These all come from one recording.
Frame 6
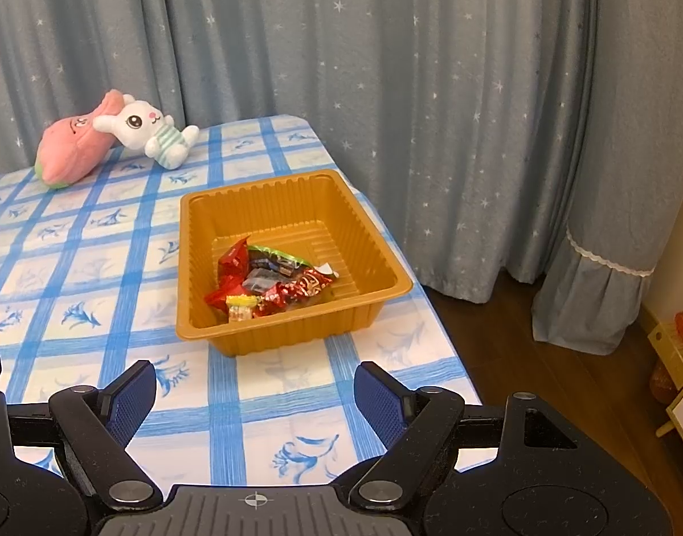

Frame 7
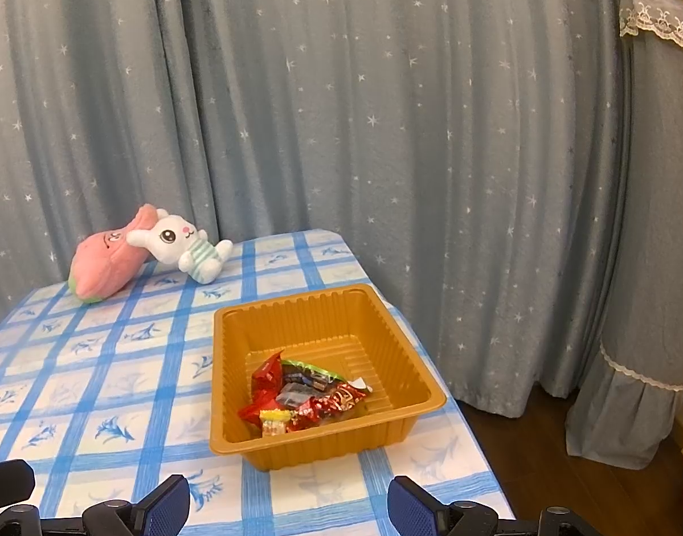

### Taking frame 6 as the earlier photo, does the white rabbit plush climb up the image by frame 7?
no

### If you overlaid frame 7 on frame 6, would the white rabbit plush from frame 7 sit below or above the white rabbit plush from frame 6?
below

